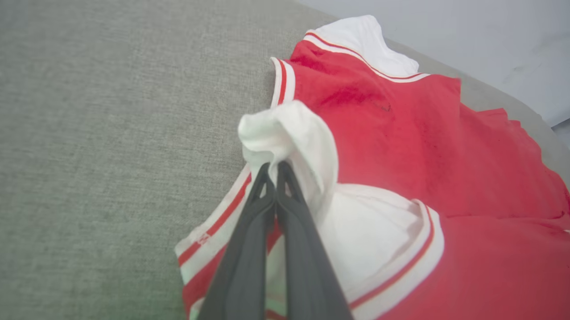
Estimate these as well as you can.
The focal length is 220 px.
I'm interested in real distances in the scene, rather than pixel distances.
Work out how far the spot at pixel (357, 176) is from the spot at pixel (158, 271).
12.5 centimeters
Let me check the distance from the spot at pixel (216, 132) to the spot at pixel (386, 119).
14.2 centimeters
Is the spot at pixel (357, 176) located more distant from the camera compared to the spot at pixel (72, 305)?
yep
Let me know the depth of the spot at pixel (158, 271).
9.9 centimeters
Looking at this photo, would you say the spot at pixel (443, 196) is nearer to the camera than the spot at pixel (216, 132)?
nope
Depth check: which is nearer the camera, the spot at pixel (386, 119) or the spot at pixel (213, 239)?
the spot at pixel (213, 239)
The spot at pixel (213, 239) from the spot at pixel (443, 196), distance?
16.8 centimeters
